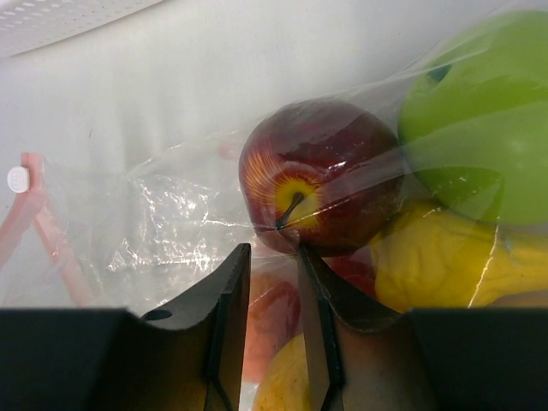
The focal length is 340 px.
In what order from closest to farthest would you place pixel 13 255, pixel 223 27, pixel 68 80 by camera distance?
pixel 223 27 → pixel 68 80 → pixel 13 255

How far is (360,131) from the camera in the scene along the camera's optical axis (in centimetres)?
14.1

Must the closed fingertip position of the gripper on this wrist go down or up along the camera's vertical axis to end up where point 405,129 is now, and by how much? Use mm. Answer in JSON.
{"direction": "up", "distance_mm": 54}

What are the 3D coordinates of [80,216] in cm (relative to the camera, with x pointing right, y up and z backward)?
(-19.1, -0.7, -32.3)

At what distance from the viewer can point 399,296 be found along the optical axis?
0.137 m

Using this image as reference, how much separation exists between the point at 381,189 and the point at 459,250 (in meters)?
0.038

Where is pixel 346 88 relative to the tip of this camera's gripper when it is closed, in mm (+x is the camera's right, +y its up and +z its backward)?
(45, 94, -59)

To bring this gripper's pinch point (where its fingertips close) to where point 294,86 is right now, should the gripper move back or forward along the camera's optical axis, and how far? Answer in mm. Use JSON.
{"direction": "forward", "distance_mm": 73}

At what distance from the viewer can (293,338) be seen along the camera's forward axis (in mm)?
156

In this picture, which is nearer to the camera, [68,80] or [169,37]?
[169,37]

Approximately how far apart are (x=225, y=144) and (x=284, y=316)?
0.464 feet

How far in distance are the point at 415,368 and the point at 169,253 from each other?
0.266 meters

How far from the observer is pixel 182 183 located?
0.267m

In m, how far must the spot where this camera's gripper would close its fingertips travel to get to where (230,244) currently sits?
0.103

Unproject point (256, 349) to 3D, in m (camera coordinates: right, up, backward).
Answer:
(-0.010, -0.070, -0.166)

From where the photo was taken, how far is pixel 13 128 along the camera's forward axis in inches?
14.17

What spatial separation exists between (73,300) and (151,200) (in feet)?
0.505

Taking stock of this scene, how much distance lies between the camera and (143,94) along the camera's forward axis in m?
0.278

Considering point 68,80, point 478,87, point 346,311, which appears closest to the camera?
point 346,311

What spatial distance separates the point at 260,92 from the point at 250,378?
17.8cm

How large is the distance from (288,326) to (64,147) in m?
0.293

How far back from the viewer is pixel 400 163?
143mm

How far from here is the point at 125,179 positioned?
0.969 feet

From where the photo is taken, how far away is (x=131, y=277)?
30.3 cm

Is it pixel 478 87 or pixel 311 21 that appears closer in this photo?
pixel 478 87

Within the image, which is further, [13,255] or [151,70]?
[13,255]

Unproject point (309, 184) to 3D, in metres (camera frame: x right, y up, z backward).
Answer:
(0.013, 0.010, -0.132)
